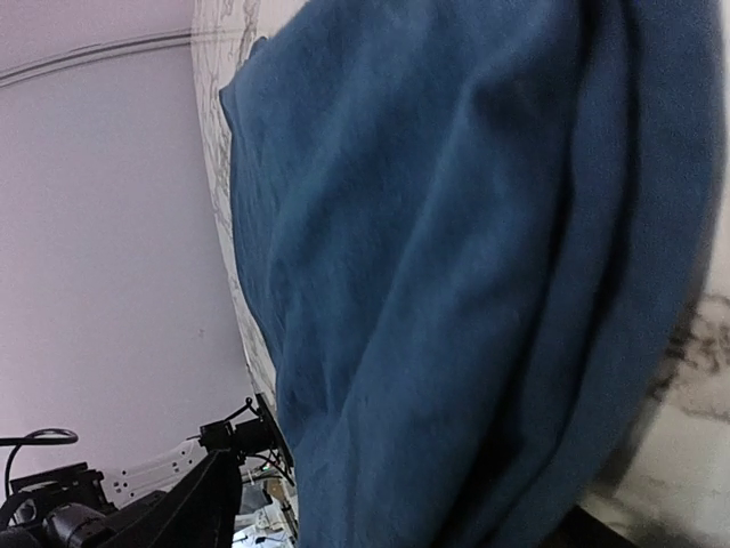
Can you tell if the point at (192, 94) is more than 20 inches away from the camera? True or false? true
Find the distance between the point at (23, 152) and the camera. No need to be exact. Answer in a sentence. The point at (23, 152) sits 0.57 metres from the camera.
